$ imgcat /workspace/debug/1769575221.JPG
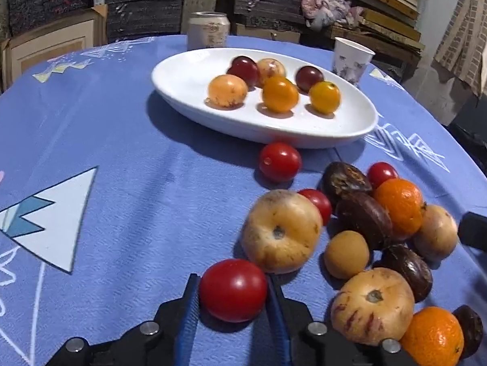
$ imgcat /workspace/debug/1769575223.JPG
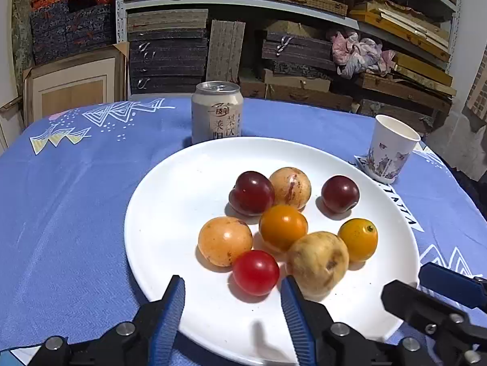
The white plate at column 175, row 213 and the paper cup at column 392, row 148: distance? 11.1 inches
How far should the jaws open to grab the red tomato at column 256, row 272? roughly 1.2 inches
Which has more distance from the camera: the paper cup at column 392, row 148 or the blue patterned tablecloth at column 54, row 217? The paper cup.
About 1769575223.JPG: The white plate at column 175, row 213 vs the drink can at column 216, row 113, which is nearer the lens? That's the white plate.
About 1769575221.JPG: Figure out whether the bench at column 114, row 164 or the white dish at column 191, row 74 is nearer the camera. It's the bench.
